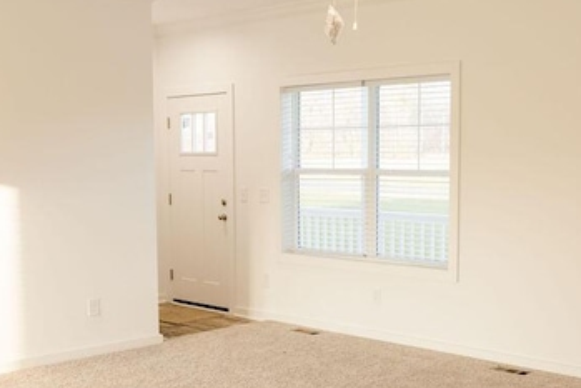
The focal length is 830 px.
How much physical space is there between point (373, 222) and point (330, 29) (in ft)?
9.44

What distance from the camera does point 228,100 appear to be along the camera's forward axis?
23.1ft

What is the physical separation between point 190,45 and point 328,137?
1685 mm

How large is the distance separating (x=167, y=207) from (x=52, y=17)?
2.56 m

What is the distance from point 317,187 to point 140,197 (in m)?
1.39

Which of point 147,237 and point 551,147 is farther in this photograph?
point 147,237

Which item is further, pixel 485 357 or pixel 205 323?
pixel 205 323

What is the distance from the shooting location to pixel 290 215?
22.1 ft

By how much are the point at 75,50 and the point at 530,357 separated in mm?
3568

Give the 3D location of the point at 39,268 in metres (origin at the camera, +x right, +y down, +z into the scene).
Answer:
(-1.61, 0.49, 5.53)

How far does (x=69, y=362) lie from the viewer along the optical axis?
5589mm

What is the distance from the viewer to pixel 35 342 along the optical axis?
5523 millimetres

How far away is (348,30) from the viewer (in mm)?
6170

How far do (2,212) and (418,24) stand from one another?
298cm

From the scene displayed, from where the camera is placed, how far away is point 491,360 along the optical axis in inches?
210

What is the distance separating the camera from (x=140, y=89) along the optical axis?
5968mm

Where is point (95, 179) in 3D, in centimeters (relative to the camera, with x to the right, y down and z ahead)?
(-130, -10, 578)

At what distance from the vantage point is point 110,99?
5.84 meters

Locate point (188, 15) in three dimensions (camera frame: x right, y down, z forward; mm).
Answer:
(-825, -1463, 7072)

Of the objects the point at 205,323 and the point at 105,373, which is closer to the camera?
the point at 105,373

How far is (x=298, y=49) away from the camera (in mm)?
6509
